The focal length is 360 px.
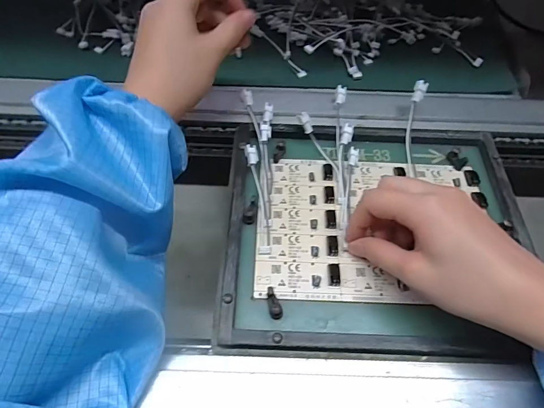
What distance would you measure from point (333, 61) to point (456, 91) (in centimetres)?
13.5

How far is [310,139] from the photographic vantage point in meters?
0.333

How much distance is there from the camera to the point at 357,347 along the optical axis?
24.0cm

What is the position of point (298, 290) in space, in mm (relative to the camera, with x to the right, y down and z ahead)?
(20, 65, 268)

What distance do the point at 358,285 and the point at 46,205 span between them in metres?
0.213

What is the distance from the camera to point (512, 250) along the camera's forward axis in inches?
8.09

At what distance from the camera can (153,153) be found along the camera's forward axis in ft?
0.722

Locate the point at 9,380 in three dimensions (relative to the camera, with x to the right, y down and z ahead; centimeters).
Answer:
(-12.5, 8.4, 17.1)

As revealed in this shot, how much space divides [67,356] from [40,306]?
31mm

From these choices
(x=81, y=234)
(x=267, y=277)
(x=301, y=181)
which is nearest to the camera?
(x=81, y=234)

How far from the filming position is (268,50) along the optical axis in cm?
40.7

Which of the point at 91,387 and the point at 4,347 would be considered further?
the point at 91,387

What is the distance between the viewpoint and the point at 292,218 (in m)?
0.299

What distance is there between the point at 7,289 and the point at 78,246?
1.45 inches

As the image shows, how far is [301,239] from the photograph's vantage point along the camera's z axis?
0.290 meters

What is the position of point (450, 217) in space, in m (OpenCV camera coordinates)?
(0.106, 0.008, 0.211)

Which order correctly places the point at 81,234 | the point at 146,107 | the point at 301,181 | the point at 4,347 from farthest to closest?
the point at 301,181
the point at 146,107
the point at 81,234
the point at 4,347

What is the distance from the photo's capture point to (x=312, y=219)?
297mm

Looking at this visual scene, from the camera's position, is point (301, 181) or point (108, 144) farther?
point (301, 181)

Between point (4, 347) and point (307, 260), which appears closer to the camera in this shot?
point (4, 347)

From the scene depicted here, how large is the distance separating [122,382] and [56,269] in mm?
81

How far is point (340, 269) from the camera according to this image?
0.276m

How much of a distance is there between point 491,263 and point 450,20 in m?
0.349
